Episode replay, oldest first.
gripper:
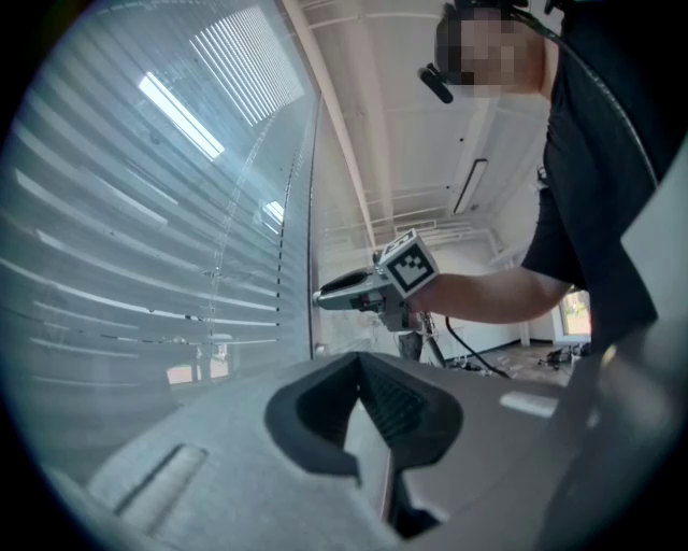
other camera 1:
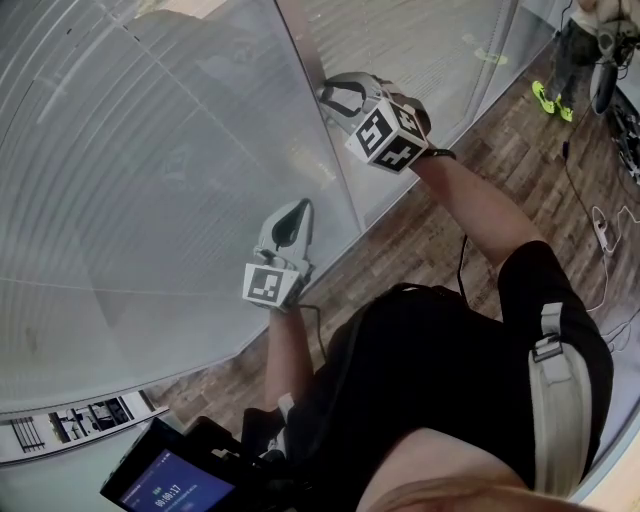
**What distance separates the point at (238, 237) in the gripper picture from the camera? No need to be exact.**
16 cm

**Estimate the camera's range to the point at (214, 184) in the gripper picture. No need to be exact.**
13 cm

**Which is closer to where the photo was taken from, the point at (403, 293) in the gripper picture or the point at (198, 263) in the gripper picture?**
the point at (198, 263) in the gripper picture

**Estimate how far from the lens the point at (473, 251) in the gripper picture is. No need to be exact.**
325 cm

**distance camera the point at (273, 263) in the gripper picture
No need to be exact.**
22 cm

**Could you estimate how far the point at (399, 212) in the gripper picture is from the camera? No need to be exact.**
343 cm

